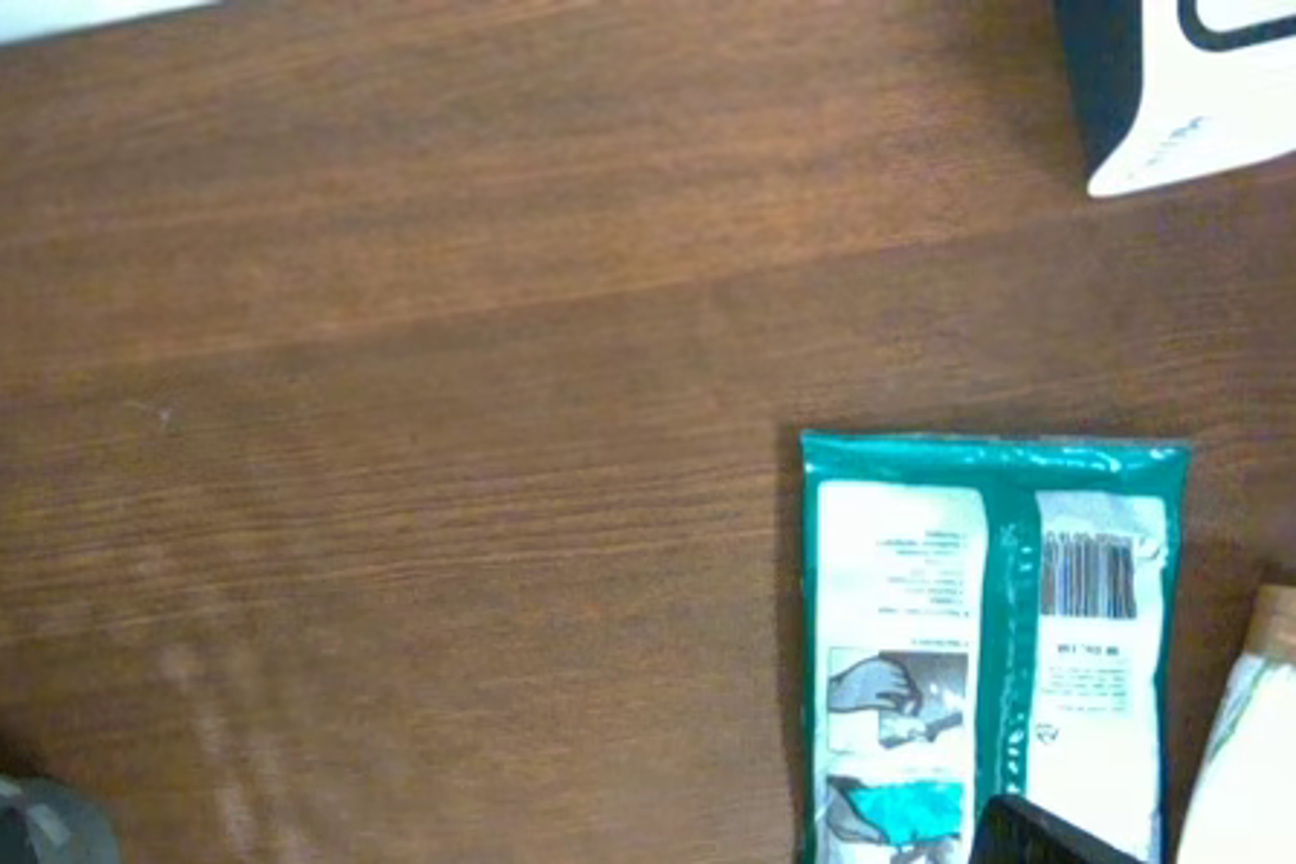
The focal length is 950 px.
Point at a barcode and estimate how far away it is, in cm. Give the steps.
Pixel: (1082, 555)
Endpoints: (1042, 576), (1132, 576)
Apparent size = 1132 − 1042 = 90 px
Physical size ≈ 3.3 cm
Depth = focal length × physical size / apparent size = 950 × 3.3 / 90 = 34.8 cm
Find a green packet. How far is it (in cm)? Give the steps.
Pixel: (987, 540)
Endpoints: (804, 737), (1157, 748)
Apparent size = √((1157 − 804)² + (748 − 737)²) = 353 px
Physical size ≈ 12.8 cm
Depth = focal length × physical size / apparent size = 950 × 12.8 / 353 = 34.4 cm
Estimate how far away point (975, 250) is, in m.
0.37
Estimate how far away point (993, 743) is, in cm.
34.5
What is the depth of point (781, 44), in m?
0.38
